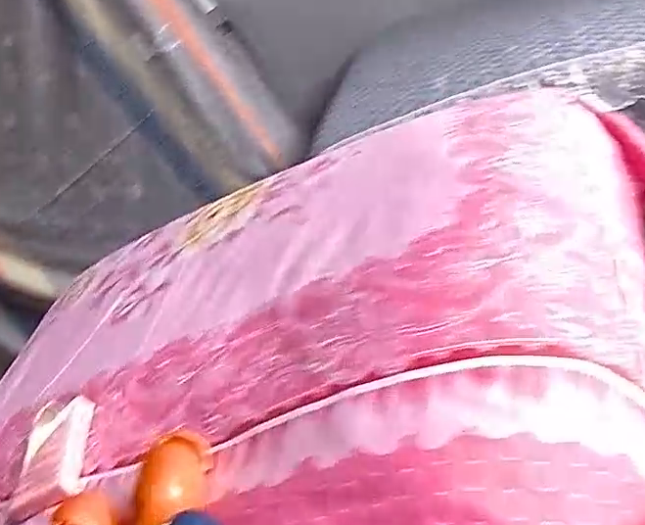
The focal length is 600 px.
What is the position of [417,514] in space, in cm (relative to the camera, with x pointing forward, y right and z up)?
(22.8, 3.9, -10.2)

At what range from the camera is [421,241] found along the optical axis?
398 mm

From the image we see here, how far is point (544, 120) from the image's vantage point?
51.4cm

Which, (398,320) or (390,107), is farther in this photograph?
(390,107)

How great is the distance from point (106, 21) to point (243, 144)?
51.4 cm

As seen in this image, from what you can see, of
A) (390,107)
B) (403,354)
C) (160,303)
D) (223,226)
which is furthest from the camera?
(390,107)

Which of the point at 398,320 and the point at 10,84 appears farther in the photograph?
the point at 10,84

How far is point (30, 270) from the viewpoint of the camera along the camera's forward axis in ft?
6.138

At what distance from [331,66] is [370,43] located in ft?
0.683

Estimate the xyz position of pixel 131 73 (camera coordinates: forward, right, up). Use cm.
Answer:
(150.2, -50.3, 52.2)

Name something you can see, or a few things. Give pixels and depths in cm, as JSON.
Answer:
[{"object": "peels", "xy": [170, 478], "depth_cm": 30.8}]

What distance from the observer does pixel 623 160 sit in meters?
0.587

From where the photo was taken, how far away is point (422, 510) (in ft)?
0.747

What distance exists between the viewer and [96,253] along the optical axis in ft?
5.932

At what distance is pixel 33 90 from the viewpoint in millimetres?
1543

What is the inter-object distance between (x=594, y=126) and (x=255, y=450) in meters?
0.465

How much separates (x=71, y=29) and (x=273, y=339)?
1396 mm

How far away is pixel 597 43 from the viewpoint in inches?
37.95
